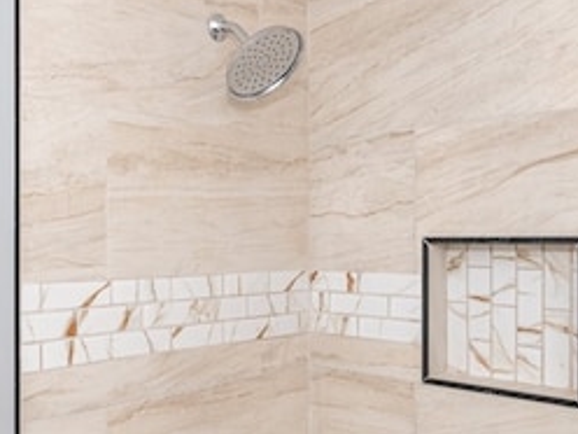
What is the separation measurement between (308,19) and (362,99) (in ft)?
0.79

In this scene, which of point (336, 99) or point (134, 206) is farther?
point (336, 99)

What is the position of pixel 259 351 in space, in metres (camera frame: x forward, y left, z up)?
(1.65, 0.07, -0.28)

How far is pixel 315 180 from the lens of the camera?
1775 millimetres

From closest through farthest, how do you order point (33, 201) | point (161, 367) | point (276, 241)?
1. point (33, 201)
2. point (161, 367)
3. point (276, 241)

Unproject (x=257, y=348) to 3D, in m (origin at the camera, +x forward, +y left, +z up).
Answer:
(1.65, 0.07, -0.28)

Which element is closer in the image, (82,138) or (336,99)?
(82,138)

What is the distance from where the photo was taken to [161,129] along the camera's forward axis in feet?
4.77

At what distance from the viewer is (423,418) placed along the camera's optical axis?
5.29 ft

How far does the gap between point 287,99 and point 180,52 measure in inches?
12.5

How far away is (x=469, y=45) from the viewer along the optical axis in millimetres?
1557

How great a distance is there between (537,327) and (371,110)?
1.76 feet

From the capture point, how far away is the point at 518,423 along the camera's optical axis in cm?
150

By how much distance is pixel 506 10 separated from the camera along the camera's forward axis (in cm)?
152

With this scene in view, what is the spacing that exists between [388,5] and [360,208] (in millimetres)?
417

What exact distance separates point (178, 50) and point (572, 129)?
2.33 feet

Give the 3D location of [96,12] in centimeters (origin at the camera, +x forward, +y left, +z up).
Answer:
(134, 33, 35)

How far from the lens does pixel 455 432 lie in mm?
1569

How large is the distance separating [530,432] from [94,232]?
860 millimetres

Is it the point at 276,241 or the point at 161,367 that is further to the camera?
the point at 276,241

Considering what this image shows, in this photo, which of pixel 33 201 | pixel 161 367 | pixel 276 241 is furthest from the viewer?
pixel 276 241

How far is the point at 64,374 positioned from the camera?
4.15 feet

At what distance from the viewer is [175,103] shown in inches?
58.4
